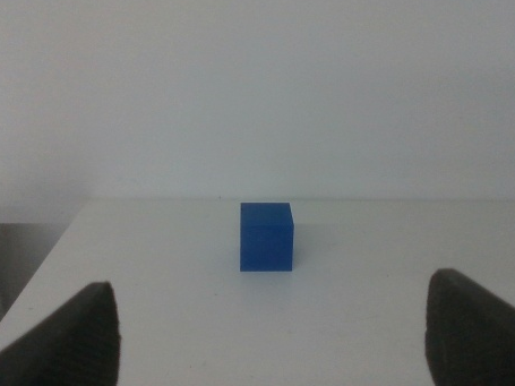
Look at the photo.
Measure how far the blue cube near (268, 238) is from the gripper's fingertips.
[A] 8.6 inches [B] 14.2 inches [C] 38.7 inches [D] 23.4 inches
[B] 14.2 inches

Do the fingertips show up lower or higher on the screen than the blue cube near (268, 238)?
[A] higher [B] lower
[B] lower

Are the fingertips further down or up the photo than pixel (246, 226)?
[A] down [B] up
[A] down

